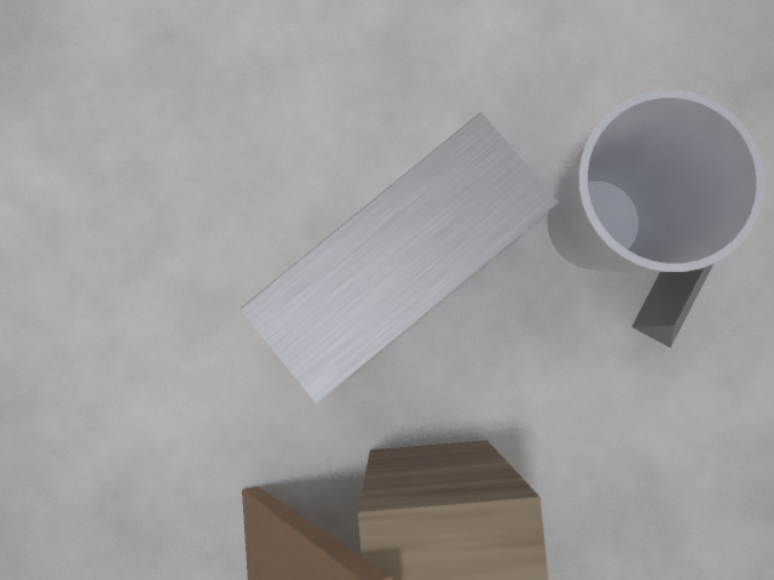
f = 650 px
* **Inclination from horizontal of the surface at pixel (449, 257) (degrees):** 0
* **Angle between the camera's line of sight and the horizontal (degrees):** 86
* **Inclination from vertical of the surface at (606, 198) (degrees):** 90
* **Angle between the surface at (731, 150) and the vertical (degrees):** 7
